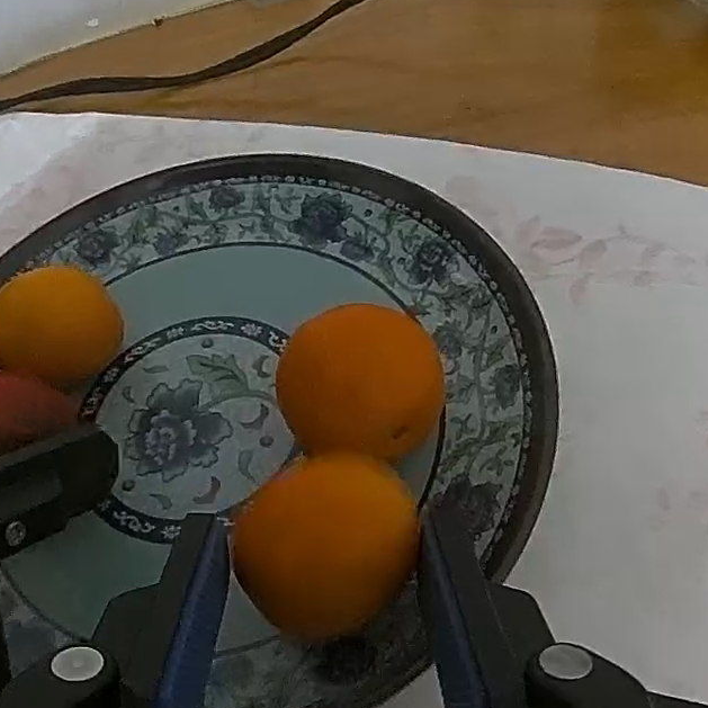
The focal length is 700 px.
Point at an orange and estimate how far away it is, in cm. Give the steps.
Position in the image: (359, 377)
Opposite edges: (276, 371), (443, 389)
Apparent size = √((443 - 276)² + (389 - 371)²) = 168 px
Real size ≈ 3.5 cm
Distance from the camera = focal length × real size / apparent size = 700 × 3.5 / 168 = 14.6 cm
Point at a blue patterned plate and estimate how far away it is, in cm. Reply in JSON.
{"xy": [215, 256], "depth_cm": 20.9}
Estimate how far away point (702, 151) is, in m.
0.226
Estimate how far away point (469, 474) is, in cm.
14.7
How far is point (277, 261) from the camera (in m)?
0.203
